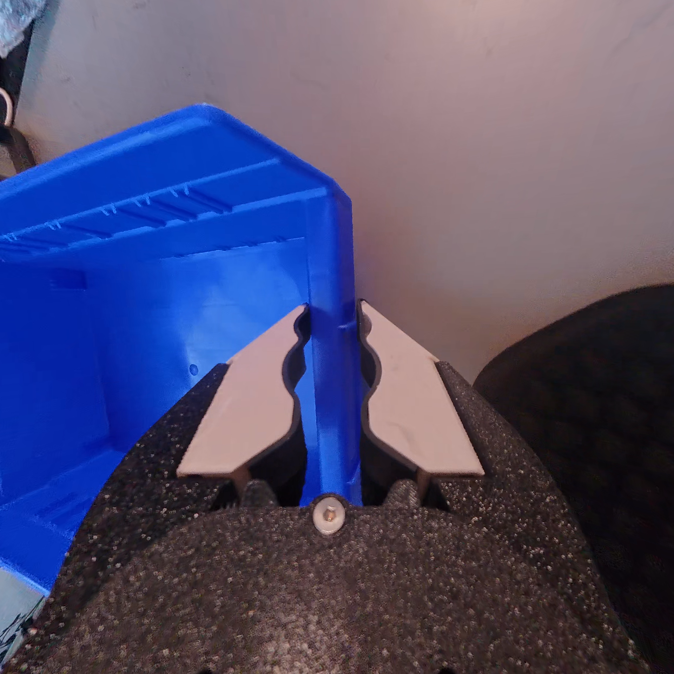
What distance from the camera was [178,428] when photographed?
7.3cm

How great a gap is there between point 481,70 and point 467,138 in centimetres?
2.9

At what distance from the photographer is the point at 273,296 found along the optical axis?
0.619 feet

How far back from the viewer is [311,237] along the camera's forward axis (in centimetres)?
12.6

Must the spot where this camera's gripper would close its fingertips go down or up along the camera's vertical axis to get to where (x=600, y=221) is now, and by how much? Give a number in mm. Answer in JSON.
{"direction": "up", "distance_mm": 37}

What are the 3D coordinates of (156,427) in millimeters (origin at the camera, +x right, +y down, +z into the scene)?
(-47, 23, 73)

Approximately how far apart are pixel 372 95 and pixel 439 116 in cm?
3.9

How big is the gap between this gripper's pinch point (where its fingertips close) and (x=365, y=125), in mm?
106

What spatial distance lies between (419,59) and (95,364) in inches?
14.19

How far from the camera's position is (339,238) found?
0.126 meters

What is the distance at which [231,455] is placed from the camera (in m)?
0.066

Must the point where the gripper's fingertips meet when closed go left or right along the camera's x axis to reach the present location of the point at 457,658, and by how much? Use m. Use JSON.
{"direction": "right", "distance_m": 0.016}

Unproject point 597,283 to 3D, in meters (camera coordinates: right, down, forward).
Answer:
(0.120, -0.025, 0.131)

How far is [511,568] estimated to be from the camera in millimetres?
46

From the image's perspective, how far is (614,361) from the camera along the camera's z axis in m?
0.118

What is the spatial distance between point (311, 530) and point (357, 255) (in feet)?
0.485

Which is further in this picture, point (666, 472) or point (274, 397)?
point (666, 472)

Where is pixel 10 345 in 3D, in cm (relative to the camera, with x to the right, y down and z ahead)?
(-27.3, 0.7, 23.6)

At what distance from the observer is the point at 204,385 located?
8.6 centimetres

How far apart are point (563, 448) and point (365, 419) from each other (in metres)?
0.112

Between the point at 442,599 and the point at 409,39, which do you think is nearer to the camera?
the point at 442,599

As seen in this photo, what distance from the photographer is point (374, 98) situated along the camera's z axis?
0.155m

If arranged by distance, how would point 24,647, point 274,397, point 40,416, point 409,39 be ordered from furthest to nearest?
point 40,416 → point 409,39 → point 274,397 → point 24,647

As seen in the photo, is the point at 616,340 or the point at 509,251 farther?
the point at 509,251

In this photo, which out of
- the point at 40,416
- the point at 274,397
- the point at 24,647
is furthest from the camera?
the point at 40,416

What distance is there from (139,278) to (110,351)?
0.297ft

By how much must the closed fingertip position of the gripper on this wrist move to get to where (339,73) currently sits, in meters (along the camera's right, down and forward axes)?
(0.001, -0.134, 0.007)
